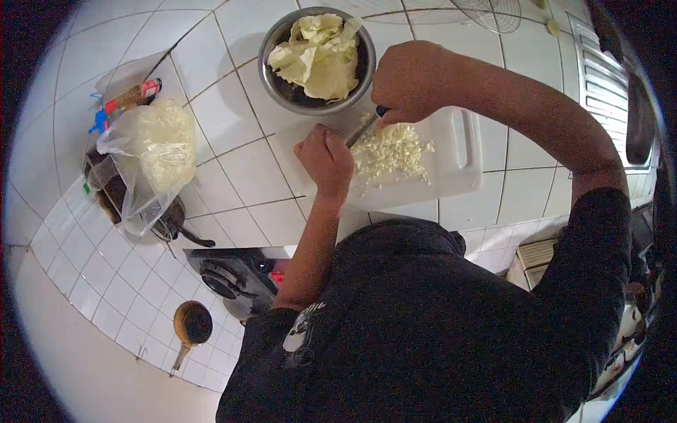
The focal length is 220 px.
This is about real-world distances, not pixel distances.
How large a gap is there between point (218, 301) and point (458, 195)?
1.456 meters

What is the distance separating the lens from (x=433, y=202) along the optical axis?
0.429 meters

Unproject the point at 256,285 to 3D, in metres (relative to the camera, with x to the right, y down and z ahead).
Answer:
(-0.370, 0.315, 0.904)

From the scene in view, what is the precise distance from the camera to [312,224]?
0.378 metres

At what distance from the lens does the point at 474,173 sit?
0.357 m

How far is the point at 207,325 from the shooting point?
1025 mm

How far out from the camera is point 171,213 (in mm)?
549

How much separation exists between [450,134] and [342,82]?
8.11 inches

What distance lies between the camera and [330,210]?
0.372m

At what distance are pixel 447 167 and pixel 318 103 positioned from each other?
26.1 cm

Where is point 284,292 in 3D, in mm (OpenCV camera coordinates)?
(-100, 140, 377)

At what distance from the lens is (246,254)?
2.943 ft

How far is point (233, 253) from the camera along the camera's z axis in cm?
87.1

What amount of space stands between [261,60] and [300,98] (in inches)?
3.54

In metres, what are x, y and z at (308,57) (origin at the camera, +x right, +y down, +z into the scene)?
(-0.039, -0.207, 0.225)

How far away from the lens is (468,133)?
31.4 cm
